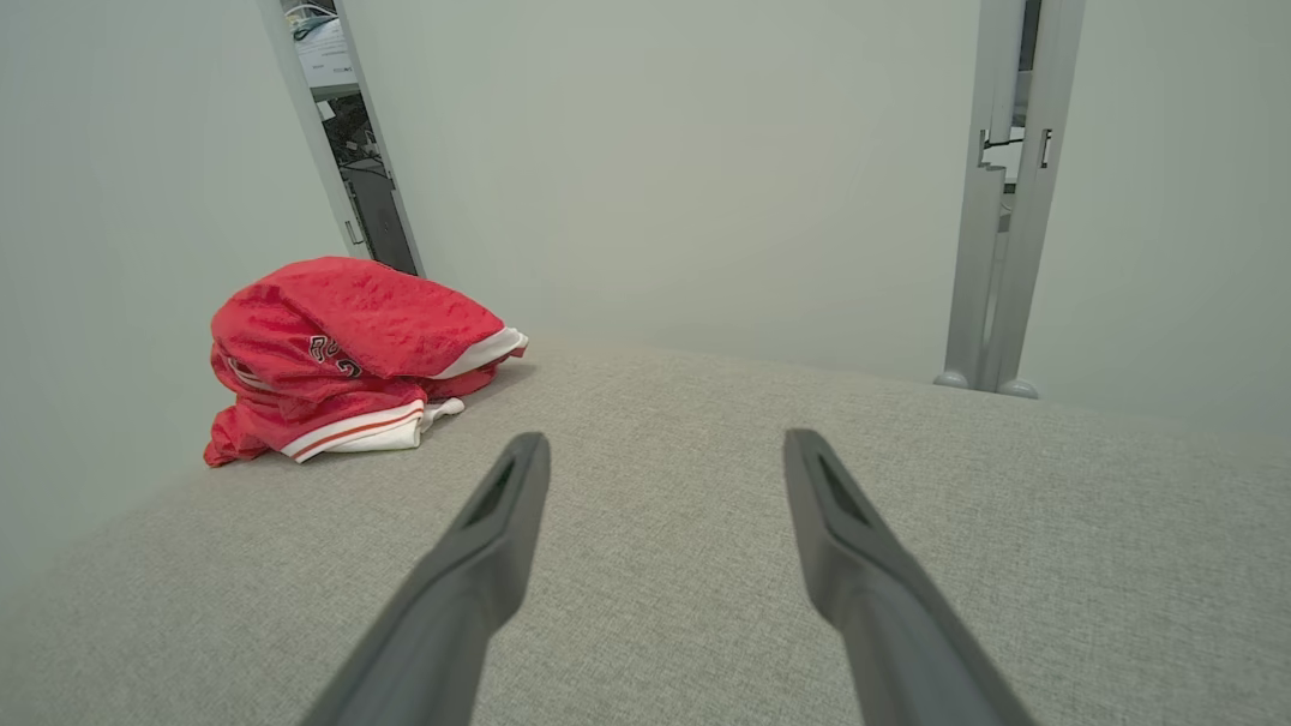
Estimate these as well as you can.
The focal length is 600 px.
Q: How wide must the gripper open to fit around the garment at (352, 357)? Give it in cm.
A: ~15 cm
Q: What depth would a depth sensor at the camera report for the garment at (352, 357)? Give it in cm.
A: ~42 cm
